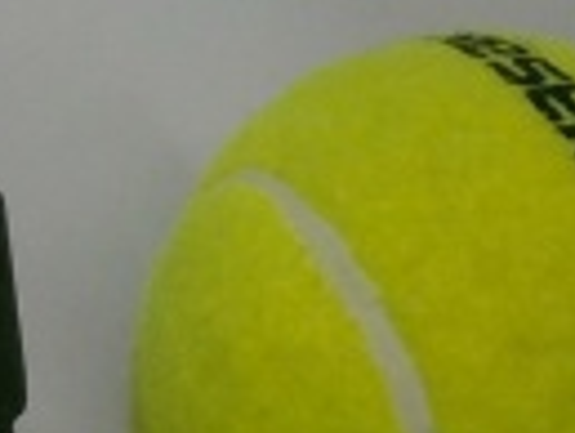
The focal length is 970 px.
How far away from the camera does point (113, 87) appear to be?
0.149 meters

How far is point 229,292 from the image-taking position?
6.8 centimetres

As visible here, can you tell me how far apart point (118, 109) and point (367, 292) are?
0.085 m

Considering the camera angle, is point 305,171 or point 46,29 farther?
point 46,29

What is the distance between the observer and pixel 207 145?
0.471 ft

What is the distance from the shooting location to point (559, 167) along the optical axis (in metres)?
0.072

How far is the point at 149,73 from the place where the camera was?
14.8cm

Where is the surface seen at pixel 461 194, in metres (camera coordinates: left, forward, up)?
(-0.013, 0.069, 0.002)

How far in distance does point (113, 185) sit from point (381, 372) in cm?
8.2

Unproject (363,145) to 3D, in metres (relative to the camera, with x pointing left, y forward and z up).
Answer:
(-0.005, 0.067, 0.005)

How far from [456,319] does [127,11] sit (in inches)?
3.91

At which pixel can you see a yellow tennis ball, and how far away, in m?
(488, 359), 0.065 m

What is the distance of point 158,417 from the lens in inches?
2.98

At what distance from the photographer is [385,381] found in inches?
2.74

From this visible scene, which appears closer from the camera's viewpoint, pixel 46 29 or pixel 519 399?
pixel 519 399

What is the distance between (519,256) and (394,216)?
13mm

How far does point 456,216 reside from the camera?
0.068 metres
